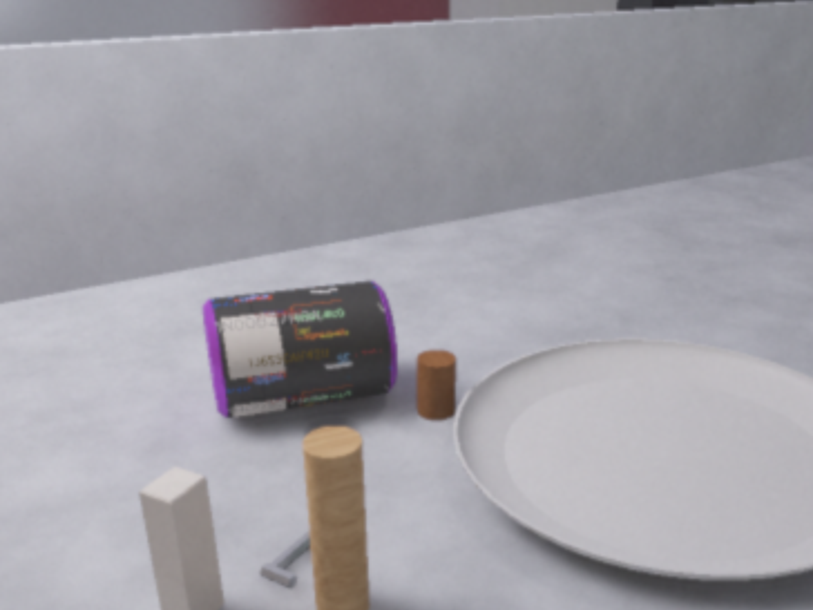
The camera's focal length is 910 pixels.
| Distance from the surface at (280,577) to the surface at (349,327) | 0.173 m |
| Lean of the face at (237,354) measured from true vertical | 27 deg |
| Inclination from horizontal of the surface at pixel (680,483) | 0 deg |
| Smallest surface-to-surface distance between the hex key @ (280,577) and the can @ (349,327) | 0.108 m |
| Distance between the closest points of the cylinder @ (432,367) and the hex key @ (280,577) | 0.126 m |
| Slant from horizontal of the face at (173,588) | 90 deg |
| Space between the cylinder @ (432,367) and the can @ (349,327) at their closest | 0.012 m |
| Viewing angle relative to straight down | 67 deg |
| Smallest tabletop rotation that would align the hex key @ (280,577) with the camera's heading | 33 deg |
